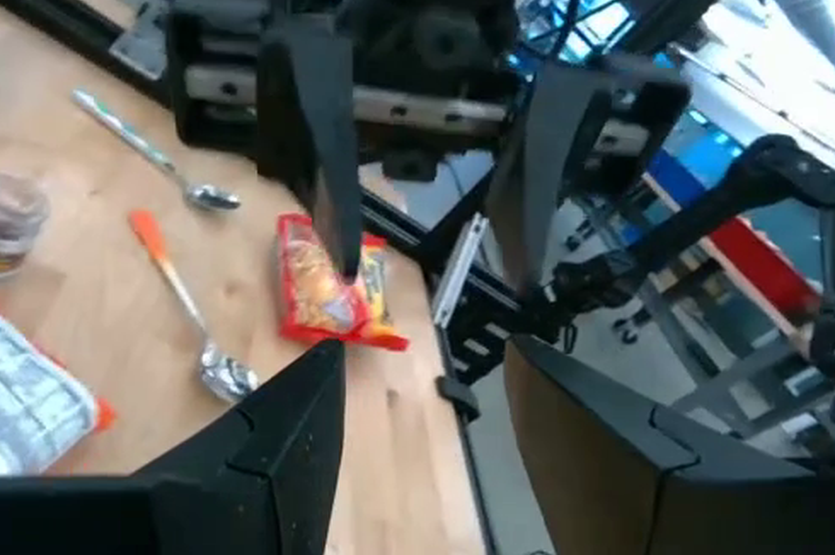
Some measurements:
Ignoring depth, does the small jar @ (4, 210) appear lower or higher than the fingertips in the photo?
Higher
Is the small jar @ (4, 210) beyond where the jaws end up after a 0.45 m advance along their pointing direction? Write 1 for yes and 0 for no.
0
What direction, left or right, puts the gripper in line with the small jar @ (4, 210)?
Left
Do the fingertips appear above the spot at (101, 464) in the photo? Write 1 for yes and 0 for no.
1
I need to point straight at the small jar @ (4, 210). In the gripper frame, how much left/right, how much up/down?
0.210 m to the left and 0.022 m down
